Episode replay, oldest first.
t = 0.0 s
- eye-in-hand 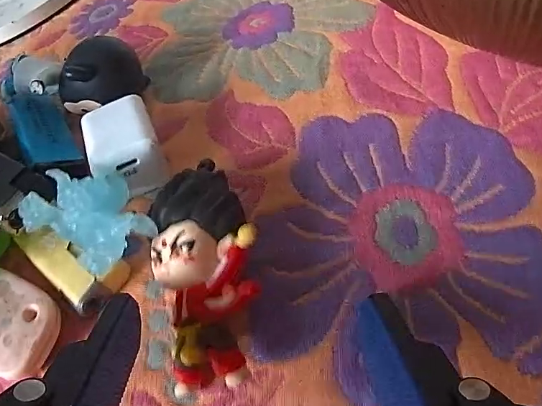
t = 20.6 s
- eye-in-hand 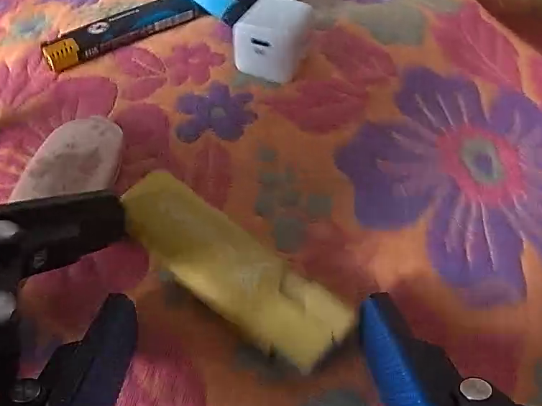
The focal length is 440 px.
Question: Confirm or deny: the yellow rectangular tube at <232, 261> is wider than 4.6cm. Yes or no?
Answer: No.

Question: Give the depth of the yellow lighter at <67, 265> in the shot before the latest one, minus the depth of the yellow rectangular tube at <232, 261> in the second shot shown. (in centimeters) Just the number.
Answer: 2.2

